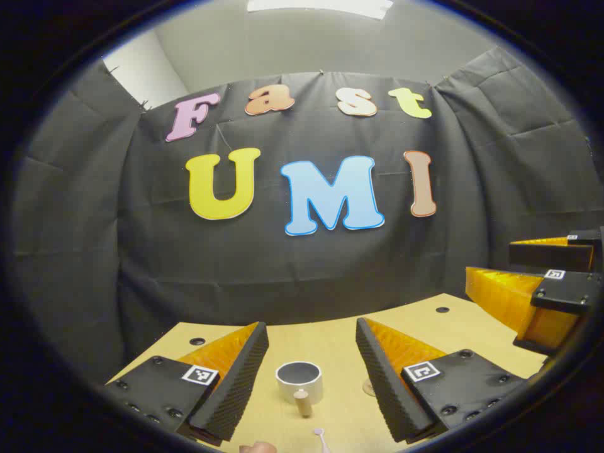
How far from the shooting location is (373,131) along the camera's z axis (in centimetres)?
72.3

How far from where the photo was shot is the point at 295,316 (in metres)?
0.686

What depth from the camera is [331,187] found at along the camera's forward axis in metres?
0.711

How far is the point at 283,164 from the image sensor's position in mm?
706

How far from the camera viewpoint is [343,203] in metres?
0.714

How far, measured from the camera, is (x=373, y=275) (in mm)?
702

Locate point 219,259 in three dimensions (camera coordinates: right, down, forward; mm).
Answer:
(-304, 136, 691)

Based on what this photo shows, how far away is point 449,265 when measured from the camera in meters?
0.695

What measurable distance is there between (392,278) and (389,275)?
0.022 m

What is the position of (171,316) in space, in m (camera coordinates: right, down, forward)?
(-0.579, 0.439, 0.665)

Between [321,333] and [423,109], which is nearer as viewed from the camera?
[321,333]

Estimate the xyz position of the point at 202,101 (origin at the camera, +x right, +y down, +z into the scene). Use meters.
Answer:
(-0.491, -0.702, 0.717)

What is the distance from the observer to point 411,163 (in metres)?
0.716

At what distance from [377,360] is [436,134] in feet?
3.539

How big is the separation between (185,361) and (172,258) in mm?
775

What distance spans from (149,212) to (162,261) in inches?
9.53

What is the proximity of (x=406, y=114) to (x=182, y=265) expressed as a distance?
1247 millimetres

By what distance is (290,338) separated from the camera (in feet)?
1.825

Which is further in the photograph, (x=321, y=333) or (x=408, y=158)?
(x=408, y=158)

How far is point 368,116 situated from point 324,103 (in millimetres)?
200
